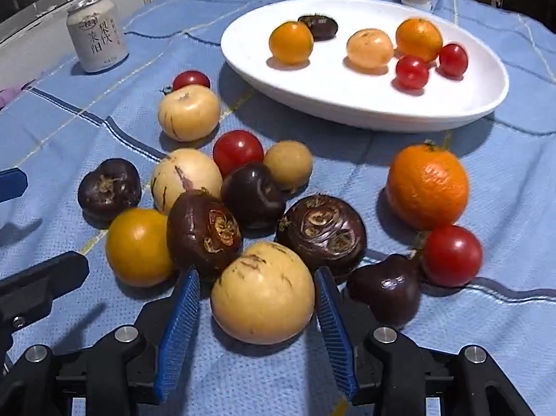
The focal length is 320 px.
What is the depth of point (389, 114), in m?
0.158
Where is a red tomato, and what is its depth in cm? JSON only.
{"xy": [453, 252], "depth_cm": 11.8}
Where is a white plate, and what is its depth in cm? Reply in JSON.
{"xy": [362, 92], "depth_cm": 22.5}
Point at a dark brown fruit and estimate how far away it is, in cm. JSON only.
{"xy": [202, 231], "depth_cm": 12.8}
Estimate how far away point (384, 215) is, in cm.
16.2
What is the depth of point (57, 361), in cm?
6.6
